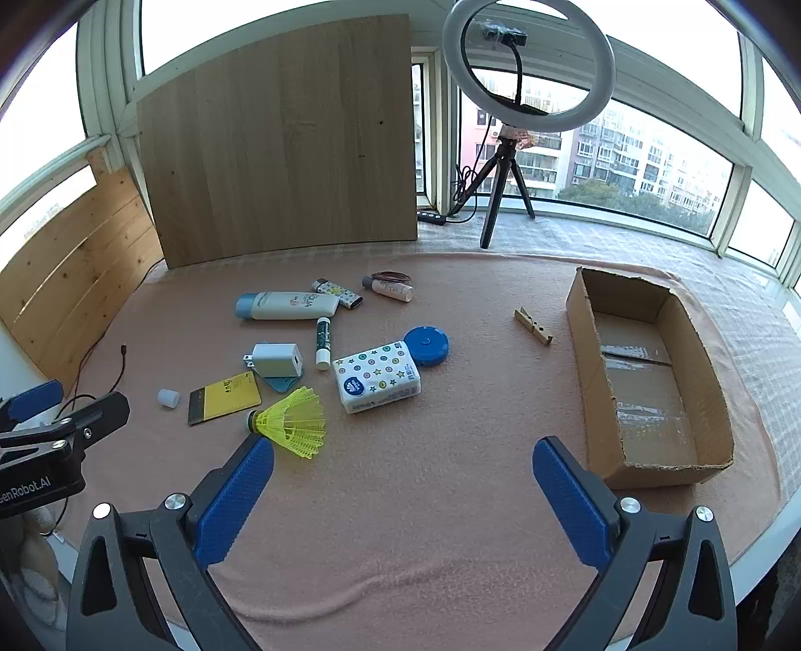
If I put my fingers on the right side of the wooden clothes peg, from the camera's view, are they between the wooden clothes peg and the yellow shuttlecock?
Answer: no
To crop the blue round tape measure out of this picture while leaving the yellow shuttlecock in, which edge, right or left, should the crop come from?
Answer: right
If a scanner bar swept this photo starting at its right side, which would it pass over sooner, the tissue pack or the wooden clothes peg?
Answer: the wooden clothes peg
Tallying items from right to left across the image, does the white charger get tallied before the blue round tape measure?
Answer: no
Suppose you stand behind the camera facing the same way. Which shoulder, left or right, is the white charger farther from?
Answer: right
